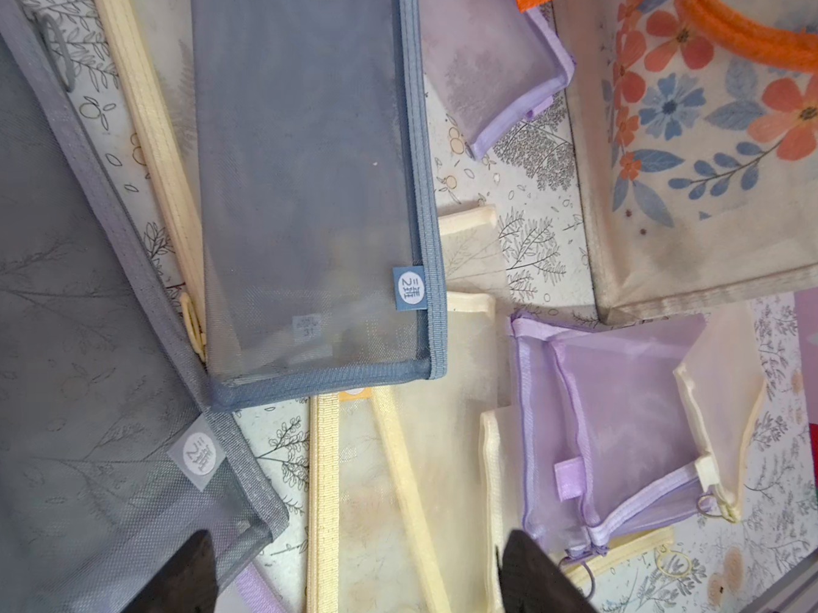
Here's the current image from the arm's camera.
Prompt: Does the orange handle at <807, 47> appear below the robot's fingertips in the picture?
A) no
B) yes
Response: A

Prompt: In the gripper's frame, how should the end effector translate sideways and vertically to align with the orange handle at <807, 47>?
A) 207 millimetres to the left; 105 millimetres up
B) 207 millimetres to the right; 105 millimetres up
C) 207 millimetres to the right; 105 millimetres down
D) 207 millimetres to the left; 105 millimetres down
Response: B

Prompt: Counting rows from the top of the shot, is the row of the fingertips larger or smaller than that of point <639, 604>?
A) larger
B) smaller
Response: B

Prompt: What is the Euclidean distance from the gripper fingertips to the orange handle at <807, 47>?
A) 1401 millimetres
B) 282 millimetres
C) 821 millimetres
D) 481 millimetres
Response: B

